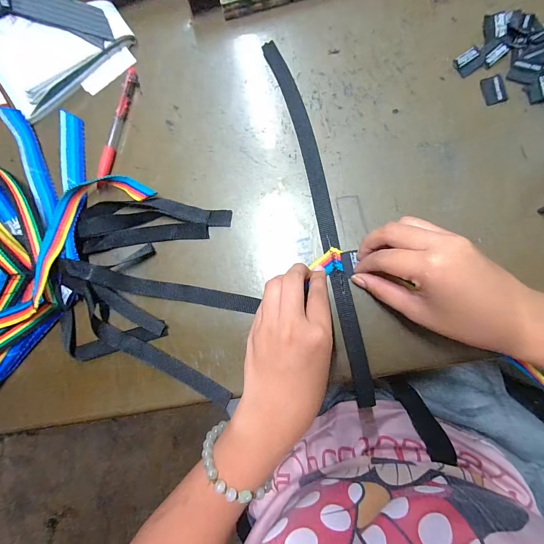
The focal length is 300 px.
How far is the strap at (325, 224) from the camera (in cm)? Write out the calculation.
Edges: (274, 44), (372, 406)
True size across the line of sight: about 36.2 cm
Size in pixels = sqrt((372 - 274)^2 + (406 - 44)^2) = 375 px
Depth = focal length * true size / size in pixels = 300 * 36.2 / 375 = 29.0 cm
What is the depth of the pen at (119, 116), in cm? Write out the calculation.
Edges: (135, 68), (101, 178)
True size across the line of sight: about 12.2 cm
Size in pixels = sqrt((135 - 101)^2 + (178 - 68)^2) = 115 px
Depth = focal length * true size / size in pixels = 300 * 12.2 / 115 = 31.8 cm
